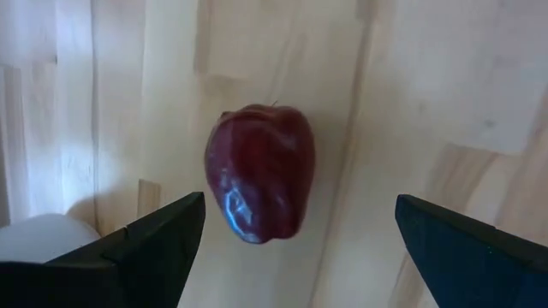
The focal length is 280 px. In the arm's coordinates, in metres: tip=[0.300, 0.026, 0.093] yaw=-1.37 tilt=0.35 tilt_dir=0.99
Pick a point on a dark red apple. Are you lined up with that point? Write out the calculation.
Dark red apple: at (259, 183)
Where the gripper would land: (322, 170)
Gap right in the image ≈ -0.027 m
Gap up in the image ≈ 0.000 m
Image right, in the arm's axes = (cos(yaw), sin(yaw)) = (cos(-1.37), sin(-1.37)) = (0.199, -0.980)
Image up, in the arm's axes = (-sin(yaw), cos(yaw)) = (0.980, 0.199)
Move = gap right × image right + gap up × image up = -0.027 × (0.199, -0.980) + 0.000 × (0.980, 0.199) = (-0.005, 0.026) m
New position = tip + move = (0.300, 0.026) + (-0.005, 0.026) = (0.295, 0.052) m
Distance to move = √((-0.005)² + 0.026²) = 0.026 m
Lined up (within 0.02 m)? 0.026 ≥ 0.02, so no
